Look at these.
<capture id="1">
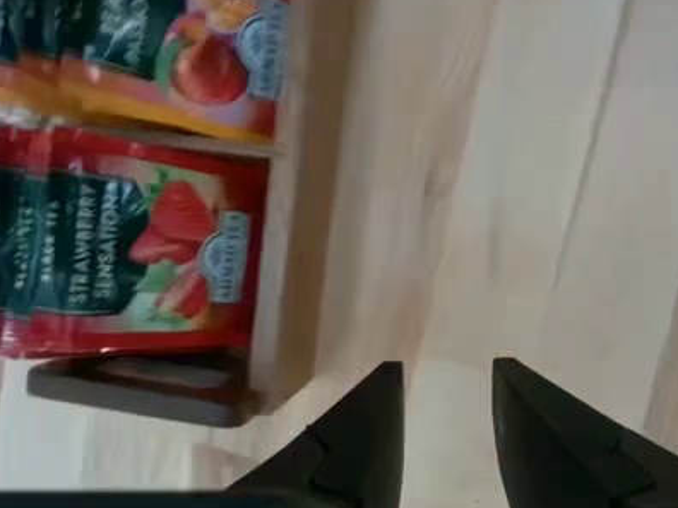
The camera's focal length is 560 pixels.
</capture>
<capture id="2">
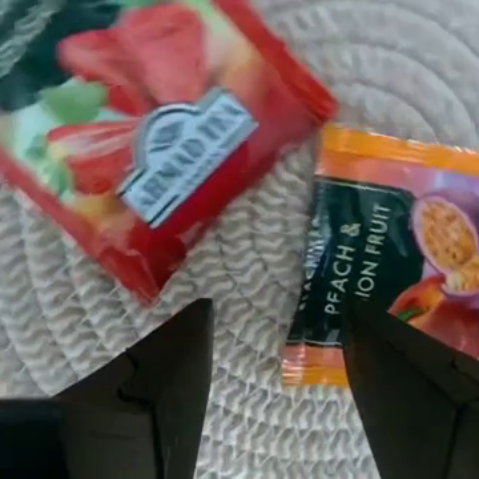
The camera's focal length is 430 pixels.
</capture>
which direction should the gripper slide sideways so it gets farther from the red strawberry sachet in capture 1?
right
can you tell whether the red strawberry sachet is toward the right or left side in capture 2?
left
